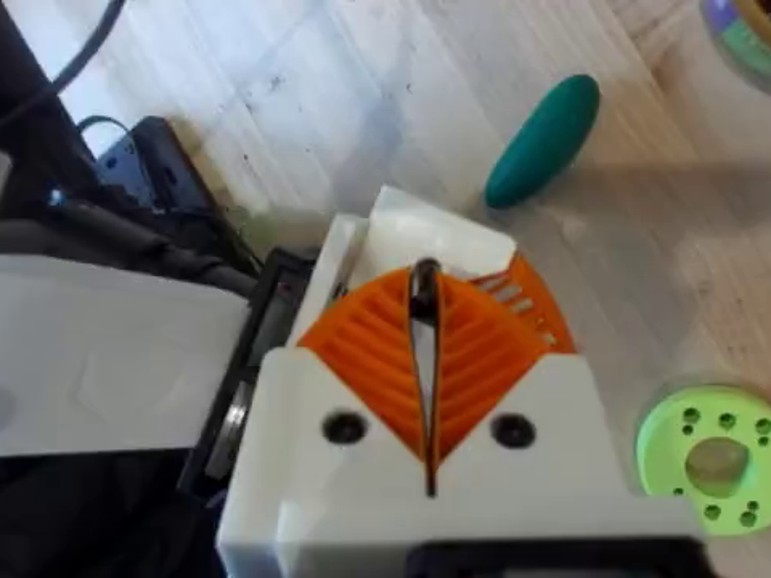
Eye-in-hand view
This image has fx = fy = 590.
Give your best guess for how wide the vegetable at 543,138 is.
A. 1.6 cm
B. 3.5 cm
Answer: B
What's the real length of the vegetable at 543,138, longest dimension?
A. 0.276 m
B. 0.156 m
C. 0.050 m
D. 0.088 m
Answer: D
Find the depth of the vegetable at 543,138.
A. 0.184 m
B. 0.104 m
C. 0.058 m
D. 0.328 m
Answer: D
